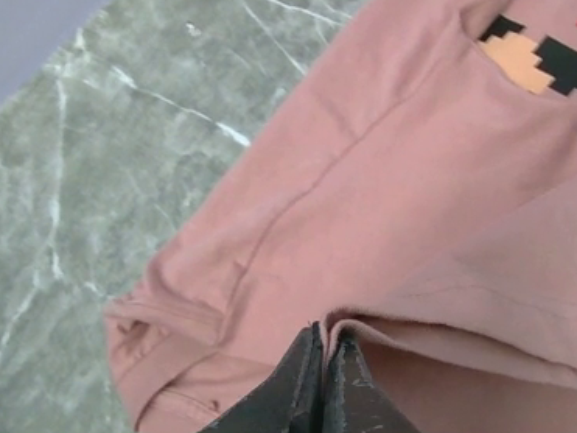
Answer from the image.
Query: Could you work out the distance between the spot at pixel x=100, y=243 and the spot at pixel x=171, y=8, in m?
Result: ~0.186 m
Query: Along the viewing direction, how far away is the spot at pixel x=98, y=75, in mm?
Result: ~470 mm
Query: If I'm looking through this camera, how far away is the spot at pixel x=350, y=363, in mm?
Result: ~116 mm
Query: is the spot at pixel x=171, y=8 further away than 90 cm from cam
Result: no
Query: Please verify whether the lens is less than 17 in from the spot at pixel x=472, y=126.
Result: yes
